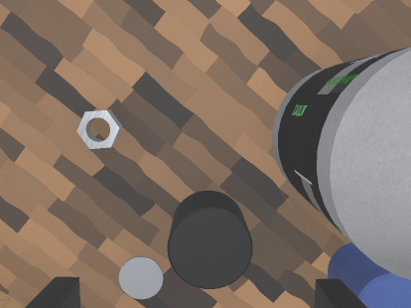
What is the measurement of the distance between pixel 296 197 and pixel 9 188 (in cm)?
13.2

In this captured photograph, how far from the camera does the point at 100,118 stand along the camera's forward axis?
0.197 m

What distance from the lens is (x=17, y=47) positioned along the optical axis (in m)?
0.193

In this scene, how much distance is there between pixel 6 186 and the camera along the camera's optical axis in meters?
0.200

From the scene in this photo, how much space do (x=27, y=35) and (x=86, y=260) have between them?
0.104 metres

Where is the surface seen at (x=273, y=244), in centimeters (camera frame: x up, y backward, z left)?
(-4.2, -20.6, -3.2)

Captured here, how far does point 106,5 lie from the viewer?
0.191m

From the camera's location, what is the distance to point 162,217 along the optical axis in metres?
0.203

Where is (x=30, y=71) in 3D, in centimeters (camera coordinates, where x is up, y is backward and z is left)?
(3.6, -19.4, 7.7)

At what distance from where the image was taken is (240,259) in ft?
0.563

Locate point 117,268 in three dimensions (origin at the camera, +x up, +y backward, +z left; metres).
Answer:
(-0.054, -0.206, 0.042)

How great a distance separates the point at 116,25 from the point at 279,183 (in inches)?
3.94

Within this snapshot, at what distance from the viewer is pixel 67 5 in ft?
0.627

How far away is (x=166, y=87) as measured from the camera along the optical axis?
0.643 ft

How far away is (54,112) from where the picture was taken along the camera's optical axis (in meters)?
0.197
